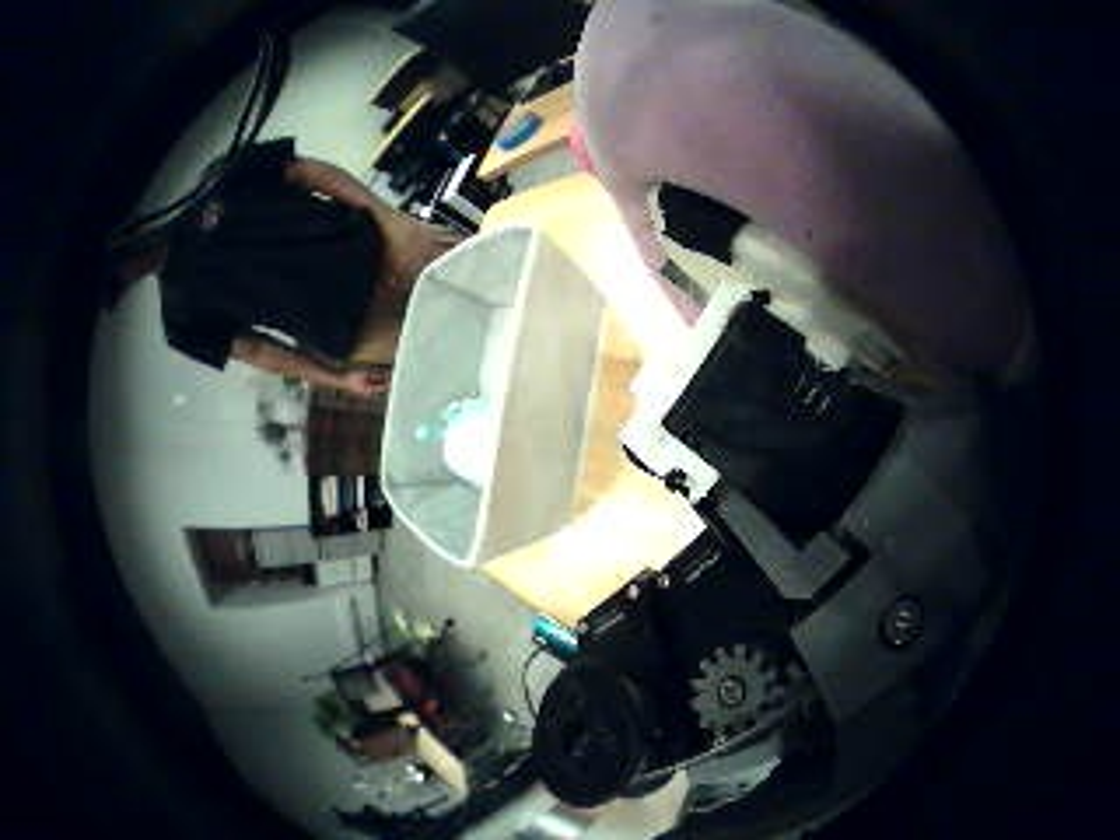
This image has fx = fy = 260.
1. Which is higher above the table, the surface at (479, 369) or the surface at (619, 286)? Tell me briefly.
The one that's higher is the surface at (479, 369).
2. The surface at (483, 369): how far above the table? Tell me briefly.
Measured up from the table, the surface at (483, 369) is at 15 mm.
